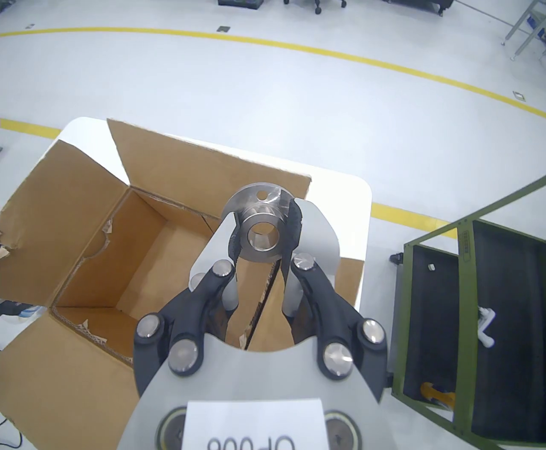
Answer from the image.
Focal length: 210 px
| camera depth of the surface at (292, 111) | 1490 mm |
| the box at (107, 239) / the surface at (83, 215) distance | 58 mm |
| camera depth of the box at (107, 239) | 359 mm |
